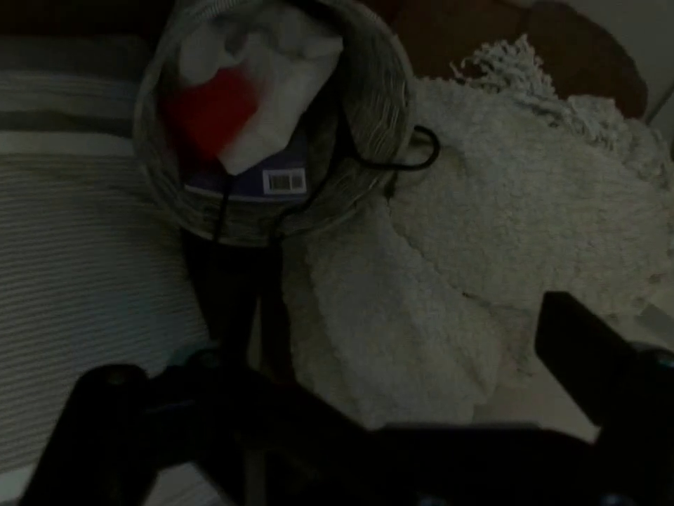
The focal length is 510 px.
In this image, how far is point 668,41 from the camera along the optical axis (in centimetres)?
82.3

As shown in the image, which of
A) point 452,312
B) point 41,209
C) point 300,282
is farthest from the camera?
point 300,282

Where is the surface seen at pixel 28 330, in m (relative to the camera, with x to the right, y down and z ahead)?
(-0.296, 0.075, 0.474)

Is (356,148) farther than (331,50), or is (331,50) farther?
(356,148)

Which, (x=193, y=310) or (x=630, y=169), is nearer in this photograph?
(x=630, y=169)

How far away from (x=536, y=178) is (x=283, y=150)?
0.28m

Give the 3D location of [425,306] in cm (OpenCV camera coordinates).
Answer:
(10.3, 6.3, 61.6)

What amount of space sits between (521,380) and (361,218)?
298 millimetres

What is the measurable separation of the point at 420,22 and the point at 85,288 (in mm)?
545

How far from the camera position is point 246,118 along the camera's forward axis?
58.8 centimetres

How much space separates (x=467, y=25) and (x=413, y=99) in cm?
20.6

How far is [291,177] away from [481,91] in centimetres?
24.3

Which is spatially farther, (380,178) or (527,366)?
(527,366)

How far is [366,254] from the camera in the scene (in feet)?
2.10

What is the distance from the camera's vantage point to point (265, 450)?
0.302 ft

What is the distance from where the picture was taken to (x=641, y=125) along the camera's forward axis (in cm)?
58.8

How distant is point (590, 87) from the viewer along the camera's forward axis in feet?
1.94

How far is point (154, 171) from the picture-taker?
1.682 feet

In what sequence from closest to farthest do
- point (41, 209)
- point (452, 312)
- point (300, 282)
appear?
point (41, 209) < point (452, 312) < point (300, 282)

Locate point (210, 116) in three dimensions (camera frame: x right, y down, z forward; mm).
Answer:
(-138, -149, 552)

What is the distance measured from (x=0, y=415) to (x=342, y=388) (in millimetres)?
395

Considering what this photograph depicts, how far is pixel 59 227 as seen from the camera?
525 millimetres

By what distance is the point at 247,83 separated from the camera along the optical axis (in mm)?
570
